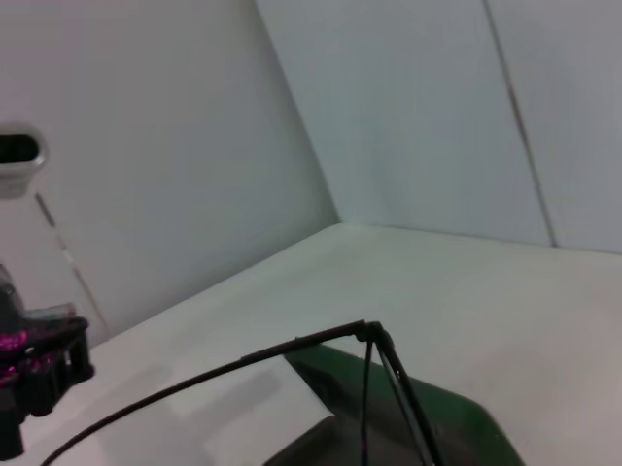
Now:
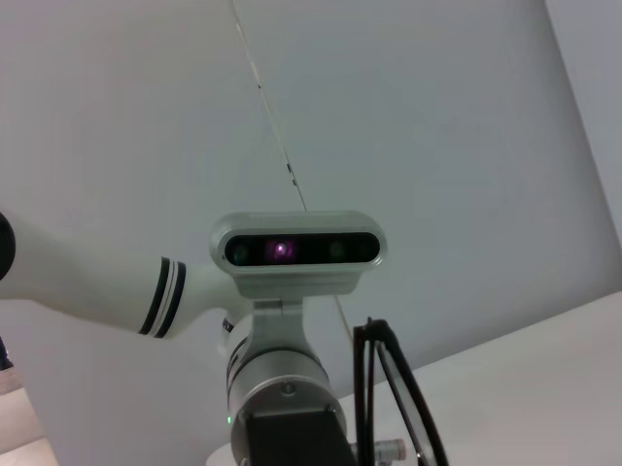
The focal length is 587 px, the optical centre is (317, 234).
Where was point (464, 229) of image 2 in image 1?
[191, 182]
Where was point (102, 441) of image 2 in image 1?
out of view
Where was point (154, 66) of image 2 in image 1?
out of view
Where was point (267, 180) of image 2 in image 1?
out of view
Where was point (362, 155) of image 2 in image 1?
[77, 110]
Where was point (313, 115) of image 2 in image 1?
[15, 67]
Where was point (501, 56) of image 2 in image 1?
[207, 16]
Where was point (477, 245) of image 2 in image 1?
[205, 196]
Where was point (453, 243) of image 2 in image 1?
[182, 195]
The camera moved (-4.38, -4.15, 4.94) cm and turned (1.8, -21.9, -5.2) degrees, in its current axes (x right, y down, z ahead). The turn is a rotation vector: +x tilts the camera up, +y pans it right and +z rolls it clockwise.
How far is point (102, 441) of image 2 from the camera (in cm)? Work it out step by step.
Match in image 1: out of view, so can't triangulate
Depth: about 71.9 cm
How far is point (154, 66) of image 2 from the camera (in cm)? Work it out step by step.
Match in image 1: out of view, so can't triangulate
Depth: about 67.6 cm
